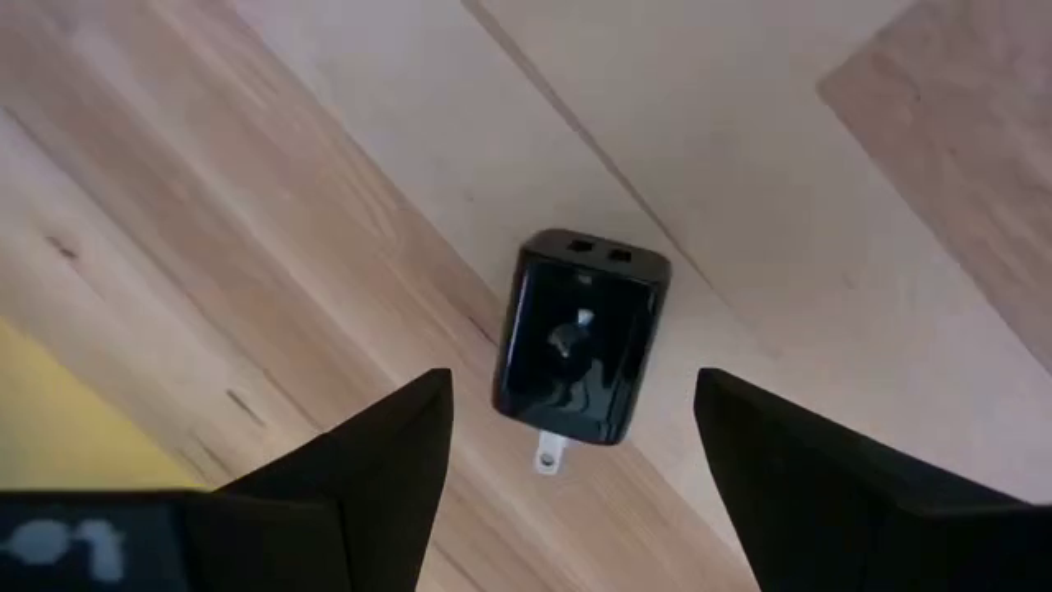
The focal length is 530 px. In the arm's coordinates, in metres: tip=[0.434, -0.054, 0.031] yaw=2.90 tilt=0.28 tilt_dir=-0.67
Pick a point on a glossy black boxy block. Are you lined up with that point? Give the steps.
Glossy black boxy block: pixel (589, 286)
Spot straight below the gripper: (580, 391)
Gap right in the image ≈ 0.002 m
Gap up in the image ≈ 0.022 m
Image right, in the arm's axes = (cos(yaw), sin(yaw)) = (cos(2.90), sin(2.90)) = (-0.971, 0.239)
Image up, in the arm's axes = (-sin(yaw), cos(yaw)) = (-0.239, -0.971)
Move = gap right * image right + gap up * image up = 0.002 * (-0.971, 0.239) + 0.022 * (-0.239, -0.971) = (-0.007, -0.021) m
New position = tip + move = (0.434, -0.054) + (-0.007, -0.021) = (0.427, -0.075) m
Length of the move = sqrt((-0.007)^2 + (-0.021)^2) = 0.022 m
Lined up (within 0.02 m)? 0.022 >= 0.02, so no
